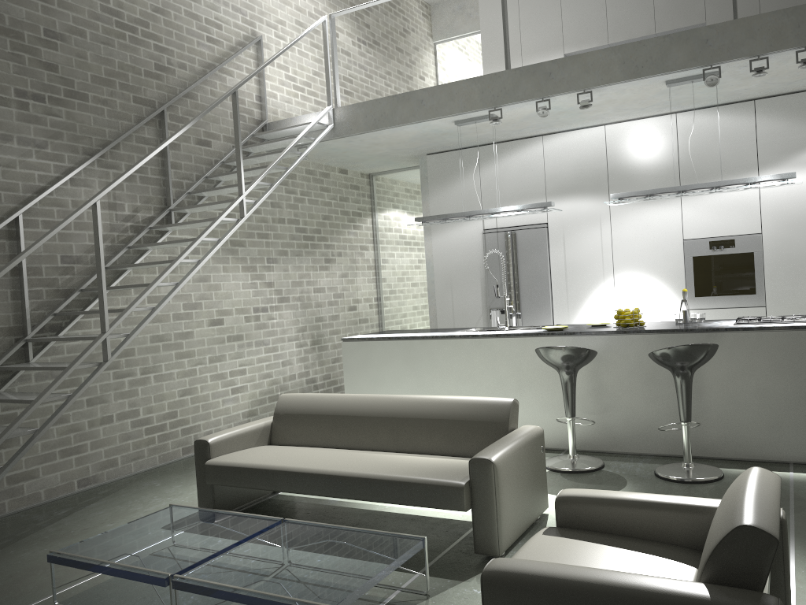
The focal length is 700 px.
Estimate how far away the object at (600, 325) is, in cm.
613.6
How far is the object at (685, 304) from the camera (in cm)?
577.6
